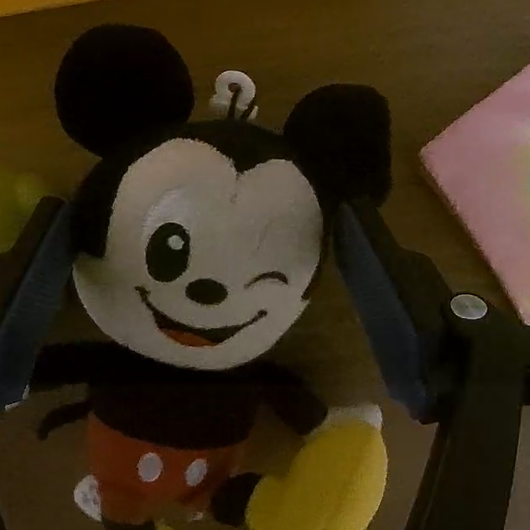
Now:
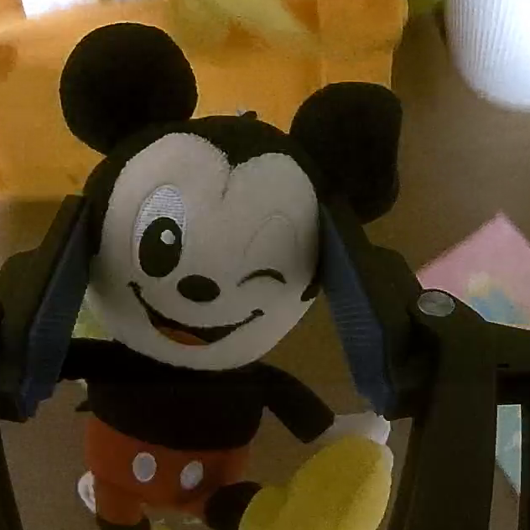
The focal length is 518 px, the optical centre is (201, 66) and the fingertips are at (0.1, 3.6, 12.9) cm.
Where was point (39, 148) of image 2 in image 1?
out of view
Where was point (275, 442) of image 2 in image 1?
[271, 433]
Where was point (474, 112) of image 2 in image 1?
out of view
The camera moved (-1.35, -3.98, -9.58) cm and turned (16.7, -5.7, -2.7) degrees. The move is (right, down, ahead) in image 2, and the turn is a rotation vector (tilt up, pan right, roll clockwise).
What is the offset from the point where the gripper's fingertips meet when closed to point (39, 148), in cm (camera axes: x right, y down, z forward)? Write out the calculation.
Match in image 1: out of view, so can't triangulate
Estimated depth ≈ 29.3 cm
Right of the camera ≈ -9.6 cm
Down from the camera ≈ 4.9 cm
Offset = (right, down, depth) - fingertips = (-9.6, 4.9, 29.3) - (0.1, 3.6, 12.9) = (-9.7, 1.3, 16.4) cm
Between the fingers? no
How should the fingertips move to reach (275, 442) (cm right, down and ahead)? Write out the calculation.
Match in image 1: (271, 433)
Lens distortion: too large to triangulate
Estimated depth ≈ 19.2 cm
Right of the camera ≈ 3.4 cm
Down from the camera ≈ 17.4 cm
Offset = (right, down, depth) - fingertips = (3.4, 17.4, 19.2) - (0.1, 3.6, 12.9) = (3.3, 13.8, 6.3) cm
Between the fingers? no
